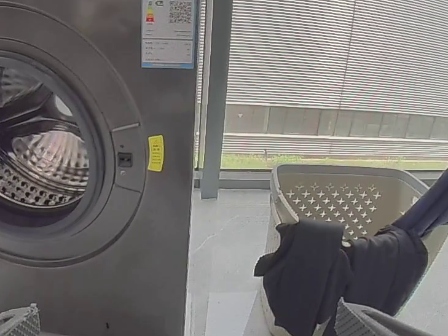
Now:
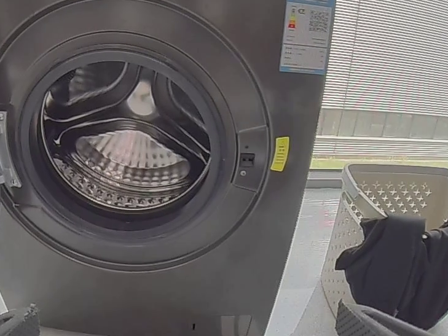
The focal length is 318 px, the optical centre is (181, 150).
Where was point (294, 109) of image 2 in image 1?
[167, 106]
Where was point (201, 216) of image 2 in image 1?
[91, 215]
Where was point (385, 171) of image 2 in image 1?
[325, 171]
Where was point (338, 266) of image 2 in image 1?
[257, 271]
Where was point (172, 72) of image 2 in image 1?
[43, 74]
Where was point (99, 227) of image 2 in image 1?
[3, 223]
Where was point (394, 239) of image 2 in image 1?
[307, 247]
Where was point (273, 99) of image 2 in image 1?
[140, 97]
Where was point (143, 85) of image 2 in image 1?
hidden
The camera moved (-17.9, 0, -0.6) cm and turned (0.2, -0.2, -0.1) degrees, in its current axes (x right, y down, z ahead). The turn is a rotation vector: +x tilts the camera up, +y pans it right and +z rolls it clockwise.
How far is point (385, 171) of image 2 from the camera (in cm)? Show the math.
Same point in image 1: (325, 171)
Lens distortion: too large to triangulate
Depth ≈ 74.0 cm
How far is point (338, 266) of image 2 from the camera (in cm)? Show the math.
Same point in image 1: (257, 271)
Lens distortion: too large to triangulate
Depth ≈ 60.6 cm
